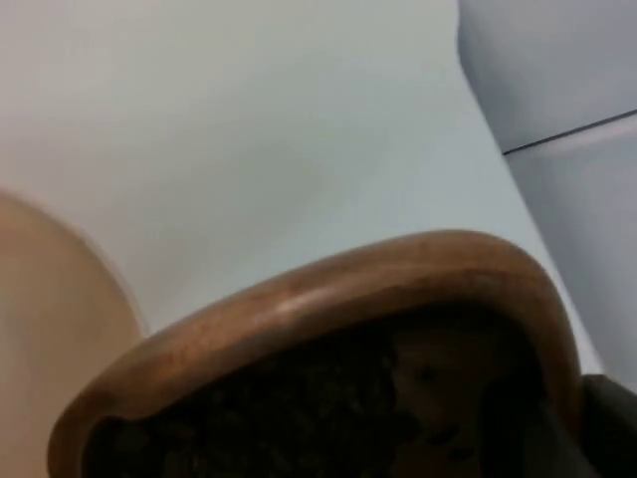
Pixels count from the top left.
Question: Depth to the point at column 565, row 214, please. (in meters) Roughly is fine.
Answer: 0.52 m.

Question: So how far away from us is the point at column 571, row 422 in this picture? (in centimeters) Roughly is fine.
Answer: 11 cm.

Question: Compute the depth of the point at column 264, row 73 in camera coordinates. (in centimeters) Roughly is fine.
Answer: 40 cm.

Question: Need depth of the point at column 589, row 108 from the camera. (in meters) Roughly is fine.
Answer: 0.46 m.

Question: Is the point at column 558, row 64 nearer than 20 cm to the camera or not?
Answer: No.

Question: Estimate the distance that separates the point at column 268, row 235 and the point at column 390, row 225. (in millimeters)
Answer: 99 mm.

